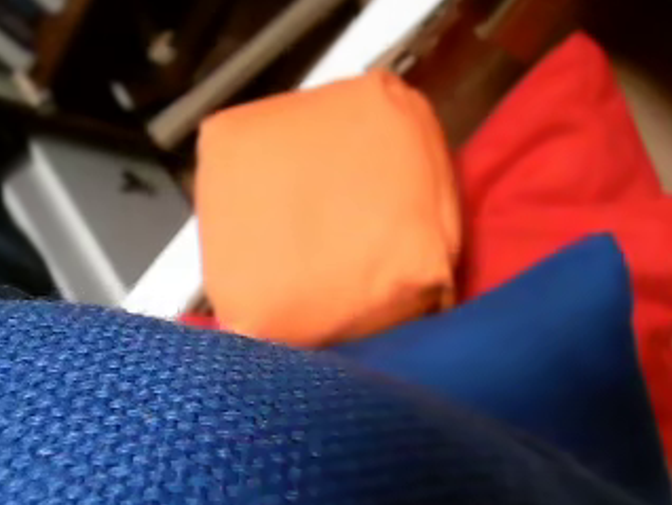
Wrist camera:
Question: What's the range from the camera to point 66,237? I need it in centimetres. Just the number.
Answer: 76.4

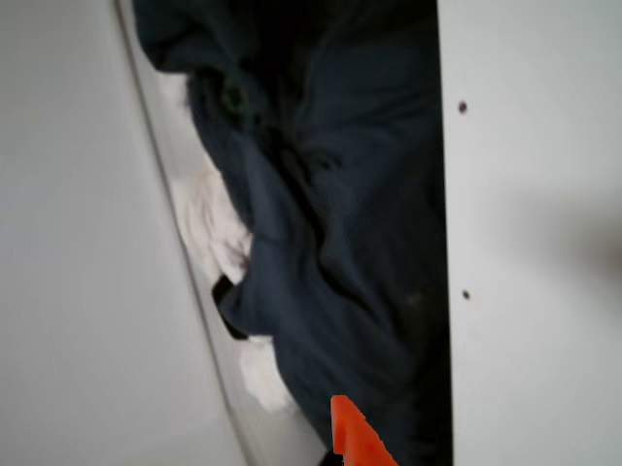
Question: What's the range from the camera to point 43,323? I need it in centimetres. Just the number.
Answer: 93.1

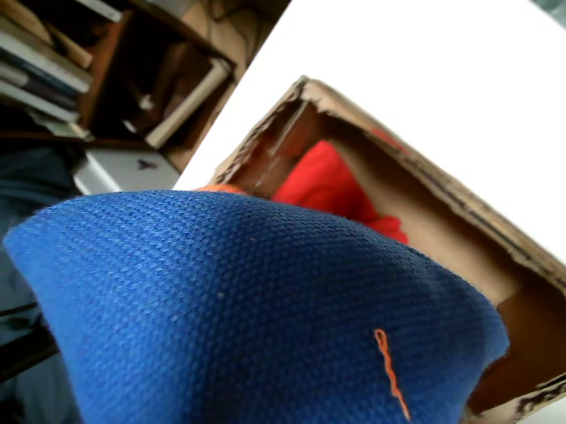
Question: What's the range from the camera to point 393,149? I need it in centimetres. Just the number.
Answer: 10.9

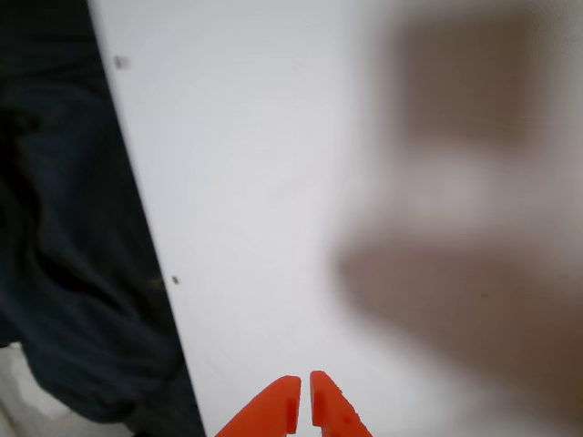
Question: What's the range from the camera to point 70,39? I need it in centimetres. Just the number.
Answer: 24.1

